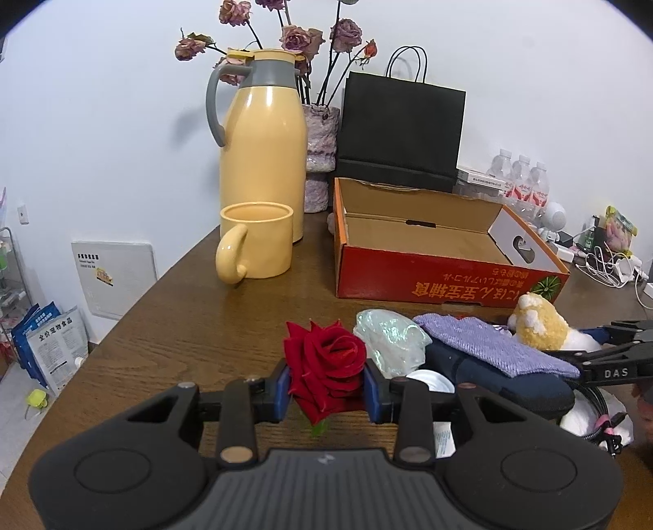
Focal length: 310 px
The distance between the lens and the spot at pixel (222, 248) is 0.30m.
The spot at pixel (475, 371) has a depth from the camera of 0.18m.
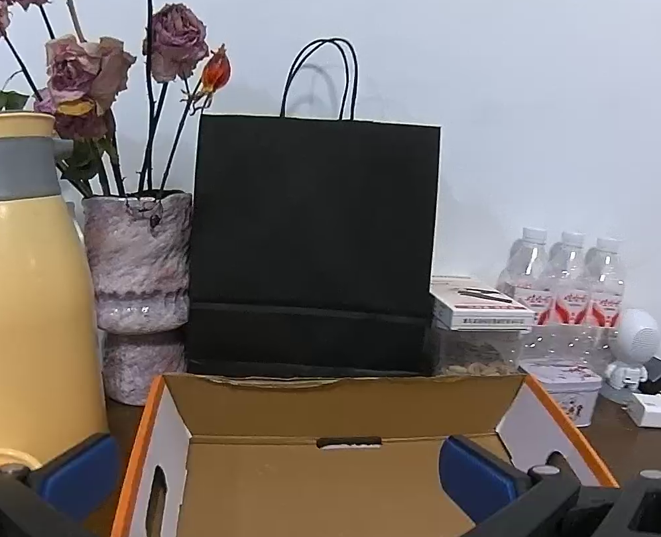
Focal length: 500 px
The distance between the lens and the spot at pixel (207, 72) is 0.36m.
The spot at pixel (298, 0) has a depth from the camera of 0.55m.
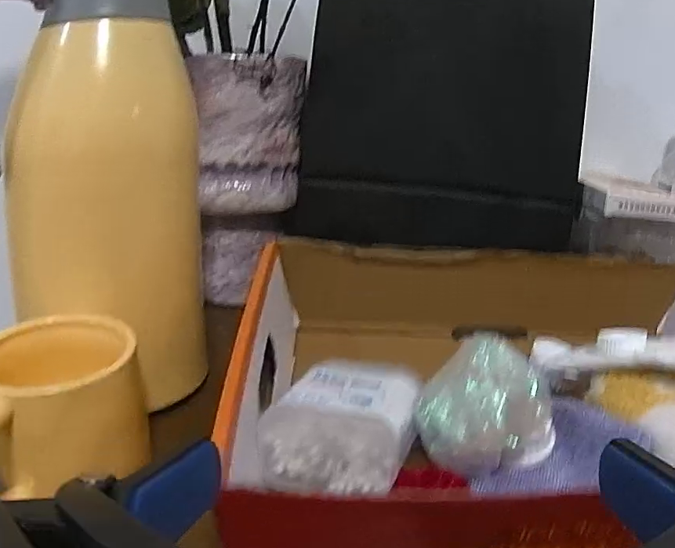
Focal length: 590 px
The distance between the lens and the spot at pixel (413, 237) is 0.53m.
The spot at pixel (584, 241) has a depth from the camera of 0.51m.
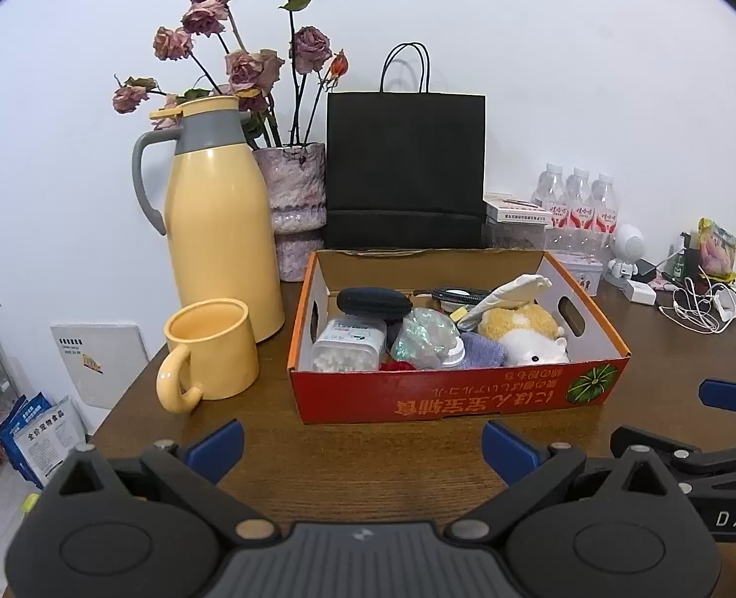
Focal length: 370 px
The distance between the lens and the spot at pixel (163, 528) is 0.05m.
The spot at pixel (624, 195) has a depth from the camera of 0.63m.
